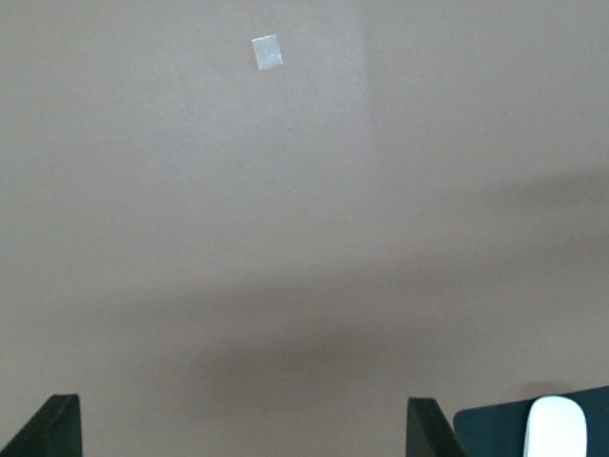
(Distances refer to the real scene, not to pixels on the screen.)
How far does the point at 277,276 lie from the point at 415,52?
25.3 cm

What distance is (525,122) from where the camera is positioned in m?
0.54

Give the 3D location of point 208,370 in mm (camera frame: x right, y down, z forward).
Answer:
(-96, 141, 553)

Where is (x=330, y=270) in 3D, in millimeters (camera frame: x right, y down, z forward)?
(24, 41, 547)

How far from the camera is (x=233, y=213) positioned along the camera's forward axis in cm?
53.4

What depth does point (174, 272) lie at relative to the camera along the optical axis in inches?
21.21

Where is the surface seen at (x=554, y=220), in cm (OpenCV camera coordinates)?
(24.5, -0.8, 55.3)

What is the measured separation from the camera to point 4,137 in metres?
0.51

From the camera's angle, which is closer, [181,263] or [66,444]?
[66,444]

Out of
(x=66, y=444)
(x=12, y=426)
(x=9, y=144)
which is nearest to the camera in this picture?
(x=66, y=444)

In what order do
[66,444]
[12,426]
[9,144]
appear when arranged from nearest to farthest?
[66,444], [9,144], [12,426]

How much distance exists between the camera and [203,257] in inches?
21.20

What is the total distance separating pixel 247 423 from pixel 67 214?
0.27 metres

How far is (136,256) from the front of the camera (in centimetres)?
53.5

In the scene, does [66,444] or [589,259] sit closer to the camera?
[66,444]

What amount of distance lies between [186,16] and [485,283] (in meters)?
0.39

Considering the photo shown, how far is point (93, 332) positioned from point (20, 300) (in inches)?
3.06

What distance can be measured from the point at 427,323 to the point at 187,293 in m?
0.24

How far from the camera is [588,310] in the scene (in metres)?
0.57

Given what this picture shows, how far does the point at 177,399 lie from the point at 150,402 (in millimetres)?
27

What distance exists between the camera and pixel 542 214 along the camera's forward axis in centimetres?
55.2

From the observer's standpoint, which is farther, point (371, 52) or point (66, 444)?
point (371, 52)

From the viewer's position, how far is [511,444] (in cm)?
57.6
